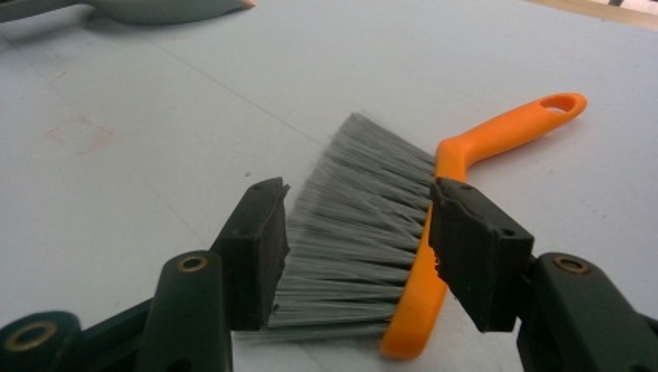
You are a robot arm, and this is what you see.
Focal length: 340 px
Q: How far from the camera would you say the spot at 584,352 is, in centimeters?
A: 4.7 centimeters
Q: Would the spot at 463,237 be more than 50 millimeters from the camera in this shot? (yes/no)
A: yes
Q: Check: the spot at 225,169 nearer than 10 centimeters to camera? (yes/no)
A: no
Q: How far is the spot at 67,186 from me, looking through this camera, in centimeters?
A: 20.0 centimeters
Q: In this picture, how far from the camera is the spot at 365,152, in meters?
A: 0.212 meters
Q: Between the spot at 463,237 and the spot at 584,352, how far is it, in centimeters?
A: 3.4 centimeters
